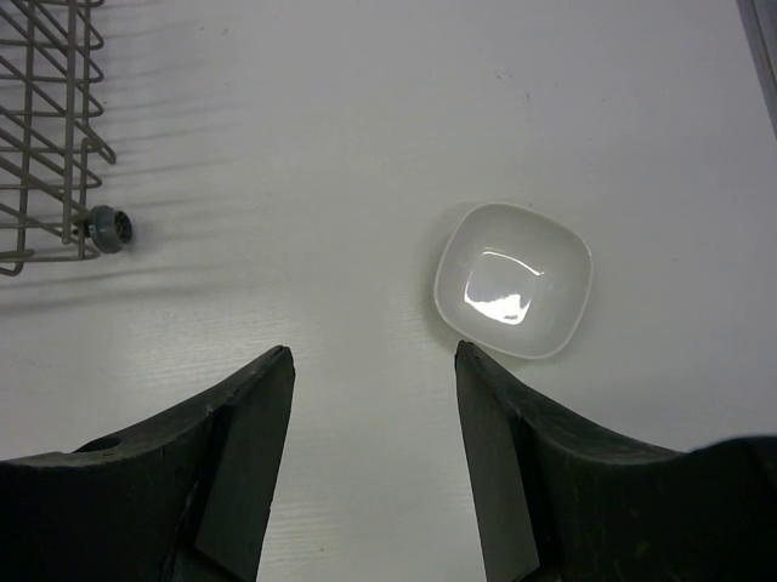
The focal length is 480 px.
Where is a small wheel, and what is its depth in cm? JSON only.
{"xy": [109, 227], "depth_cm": 33.9}
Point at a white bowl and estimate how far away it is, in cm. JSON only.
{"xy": [514, 273], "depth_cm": 37.5}
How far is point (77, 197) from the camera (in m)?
0.381
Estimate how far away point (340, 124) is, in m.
0.397
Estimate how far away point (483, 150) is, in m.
0.395
